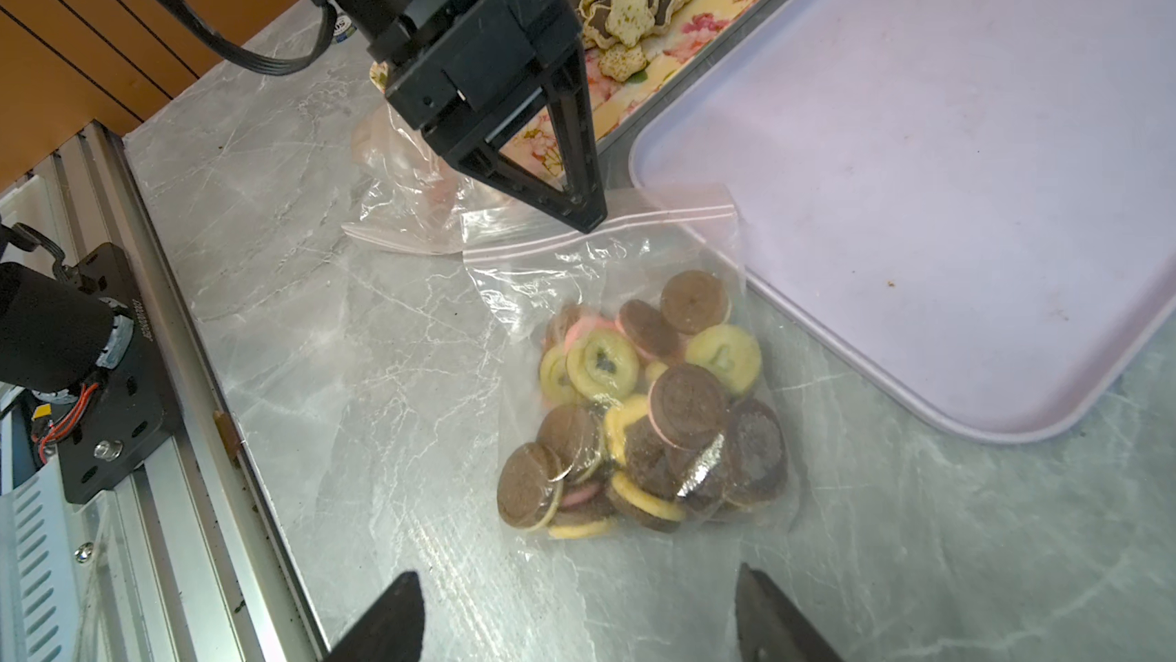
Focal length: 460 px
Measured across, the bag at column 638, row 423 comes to 12.6 centimetres.
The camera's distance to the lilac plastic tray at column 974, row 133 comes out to 23.0 centimetres.
